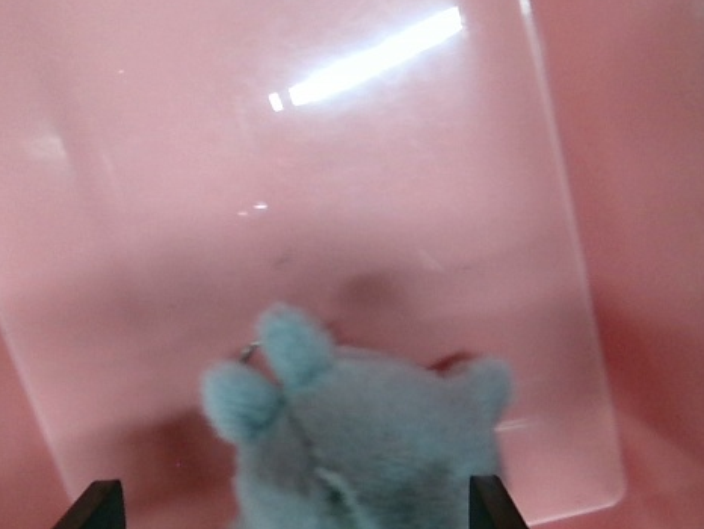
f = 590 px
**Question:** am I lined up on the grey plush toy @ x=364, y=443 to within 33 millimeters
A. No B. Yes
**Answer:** B.

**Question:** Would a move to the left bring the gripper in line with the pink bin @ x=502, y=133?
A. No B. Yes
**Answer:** A.

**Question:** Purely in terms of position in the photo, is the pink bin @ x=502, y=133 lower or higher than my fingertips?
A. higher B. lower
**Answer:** A.

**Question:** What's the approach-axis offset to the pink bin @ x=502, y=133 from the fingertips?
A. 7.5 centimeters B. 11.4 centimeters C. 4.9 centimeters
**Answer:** C.

